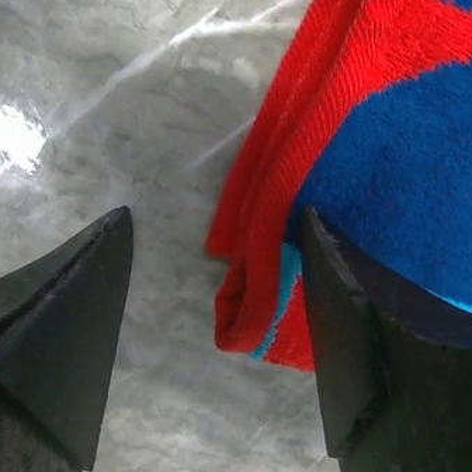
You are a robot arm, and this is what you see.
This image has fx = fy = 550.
Question: Align with the towel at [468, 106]: left or right?
Answer: Right

Question: How deep is the towel relative to the fingertips, in the gripper's pointing direction?
Answer: 21 millimetres

